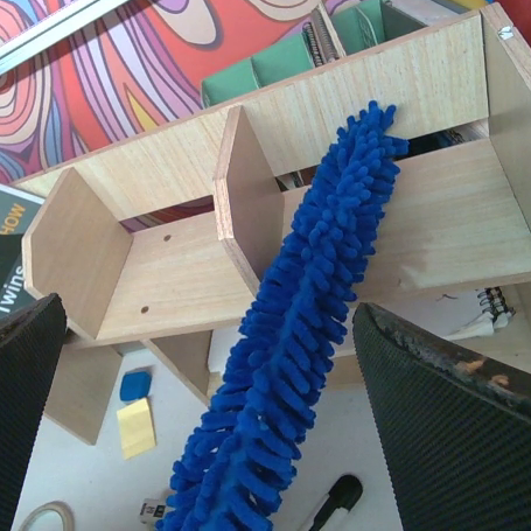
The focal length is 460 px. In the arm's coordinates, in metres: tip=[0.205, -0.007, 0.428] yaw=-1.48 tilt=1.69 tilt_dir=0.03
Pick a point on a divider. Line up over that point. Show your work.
Divider: pixel (250, 204)
Where the gripper would land: (351, 498)
Gap right in the image ≈ -0.018 m
Gap up in the image ≈ 0.189 m
Image right, in the arm's axes = (cos(yaw), sin(yaw)) = (cos(-1.48), sin(-1.48)) = (0.091, -0.996)
Image up, in the arm's axes = (-sin(yaw), cos(yaw)) = (0.996, 0.091)
Move = gap right × image right + gap up × image up = -0.018 × (0.091, -0.996) + 0.189 × (0.996, 0.091) = (0.187, 0.035) m
Target = tip + move = (0.205, -0.007) + (0.187, 0.035) = (0.392, 0.028) m
Length of the move = √(0.187² + 0.035²) = 0.190 m
Lined up to begin with (within 0.02 m)? 0.190 ≥ 0.02, so no
